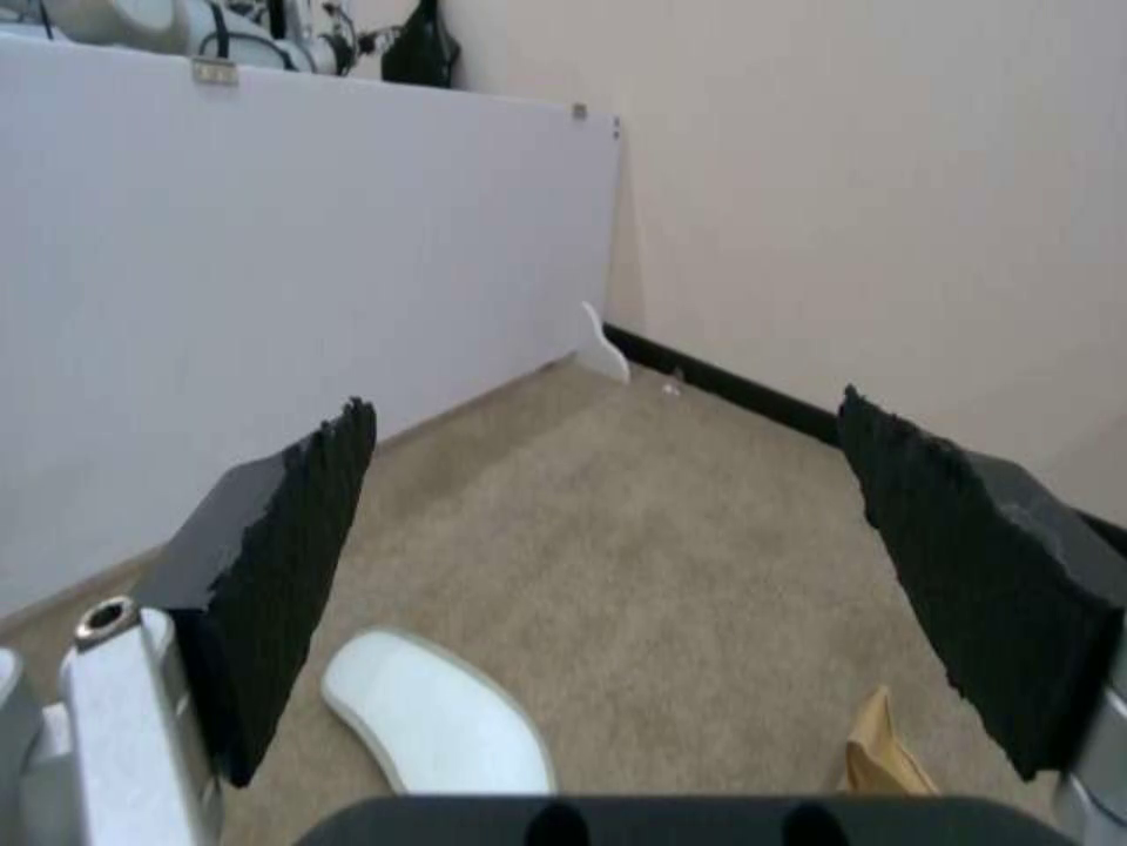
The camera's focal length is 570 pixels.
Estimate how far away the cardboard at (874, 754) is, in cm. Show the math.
True size: about 5.7 cm
Edges: (844, 770), (903, 741)
Apparent size = sqrt((903 - 844)^2 + (770 - 741)^2) = 66 px
Distance from the camera = focal length * true size / apparent size = 570 * 5.7 / 66 = 49.2 cm
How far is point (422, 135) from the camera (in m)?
0.85
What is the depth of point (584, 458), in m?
1.01
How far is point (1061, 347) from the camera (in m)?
0.92
